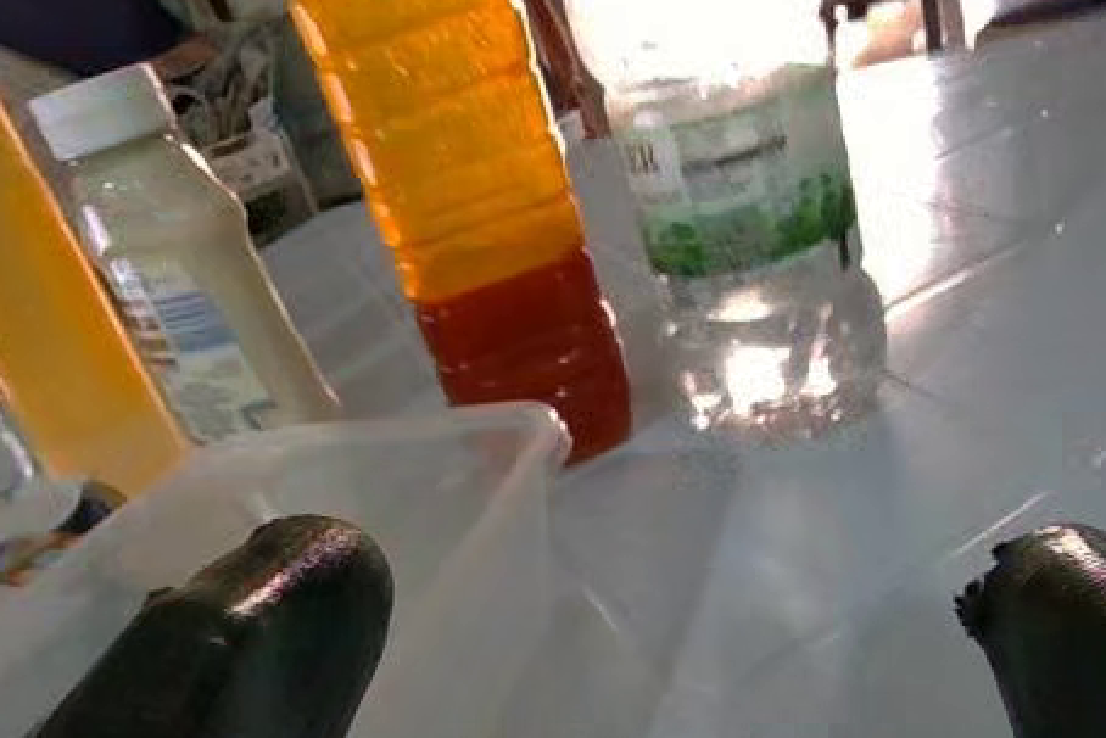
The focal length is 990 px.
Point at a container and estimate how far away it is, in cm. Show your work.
Pixel: (164, 230)
Endpoints: (113, 292), (247, 227)
Size in the image = √((247 - 113)² + (292 - 227)²) = 149 px
Actual size ≈ 4.9 cm
Distance = focal length × actual size / size in the image = 990 × 4.9 / 149 = 32.6 cm
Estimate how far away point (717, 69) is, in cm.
24.0
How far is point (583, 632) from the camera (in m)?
0.231
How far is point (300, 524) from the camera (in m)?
0.096
